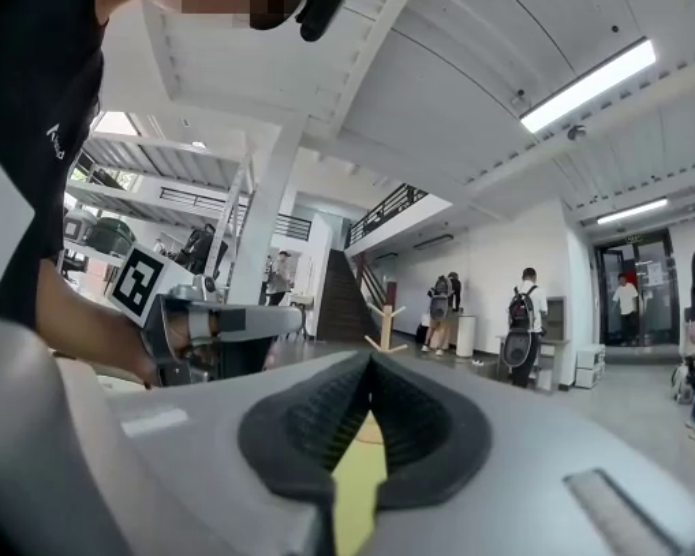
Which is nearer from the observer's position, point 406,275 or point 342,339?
point 342,339

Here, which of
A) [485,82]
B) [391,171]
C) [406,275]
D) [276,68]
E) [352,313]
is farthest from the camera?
[406,275]

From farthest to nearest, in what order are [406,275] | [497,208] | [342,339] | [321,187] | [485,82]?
[321,187] > [406,275] > [342,339] > [497,208] > [485,82]

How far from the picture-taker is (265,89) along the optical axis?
1561 millimetres

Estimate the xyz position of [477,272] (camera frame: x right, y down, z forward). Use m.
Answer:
(2.557, -0.053, 3.624)

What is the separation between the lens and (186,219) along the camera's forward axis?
134.2 centimetres

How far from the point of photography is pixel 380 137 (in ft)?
6.69

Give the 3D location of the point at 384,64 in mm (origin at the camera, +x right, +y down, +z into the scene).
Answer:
(256, -1753, 1162)

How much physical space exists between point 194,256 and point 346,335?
11.563ft

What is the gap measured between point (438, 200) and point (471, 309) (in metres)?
2.24

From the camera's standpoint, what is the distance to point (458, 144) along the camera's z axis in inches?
73.09

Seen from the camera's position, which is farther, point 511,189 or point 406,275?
point 406,275

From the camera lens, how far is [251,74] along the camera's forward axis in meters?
1.38

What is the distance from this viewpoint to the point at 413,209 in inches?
149.37

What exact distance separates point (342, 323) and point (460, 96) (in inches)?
165.90

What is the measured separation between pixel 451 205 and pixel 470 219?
1120 millimetres

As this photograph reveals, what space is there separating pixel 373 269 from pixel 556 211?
451.1 centimetres

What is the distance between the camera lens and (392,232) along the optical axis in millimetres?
4525

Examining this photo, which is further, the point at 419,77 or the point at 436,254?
the point at 436,254

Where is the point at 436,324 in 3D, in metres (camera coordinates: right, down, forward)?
(1.596, 0.882, 3.556)

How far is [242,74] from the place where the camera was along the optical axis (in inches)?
53.88

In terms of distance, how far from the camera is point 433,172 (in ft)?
7.83

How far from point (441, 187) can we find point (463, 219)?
162.1cm
